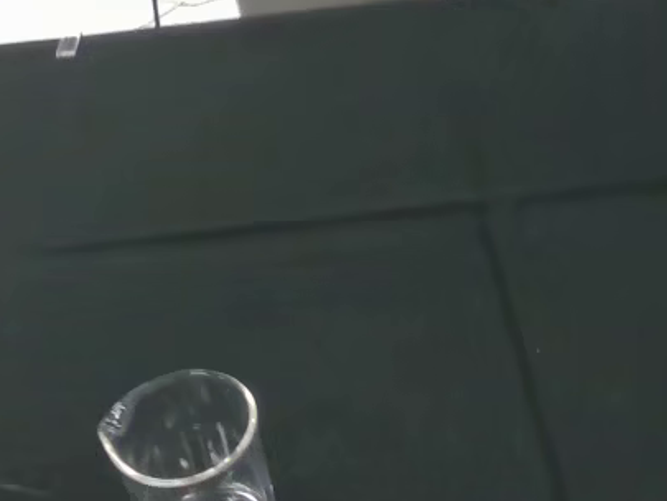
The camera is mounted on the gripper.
Operator: Based on this photo, what's the distance between point (509, 346) and point (415, 343)? Give it in inches. Number only.
Robot: 2.2
Operator: distance from camera to point (415, 343)? Give it in inches. Number only.
Robot: 23.9
Operator: Camera-to-point (509, 322) range? Give it in inches. Number only.
Robot: 24.1
Operator: Now find how far point (325, 401) is from point (83, 86). Give it in inches. Number only.
Robot: 17.5
Operator: If you measured straight from point (163, 144) to point (414, 442) with a ruler, what would you get? Give it in inches. Number only.
Robot: 14.5
Operator: How far off is point (325, 401) from whoever took this picture? Give it in inches. Number only.
Robot: 22.7
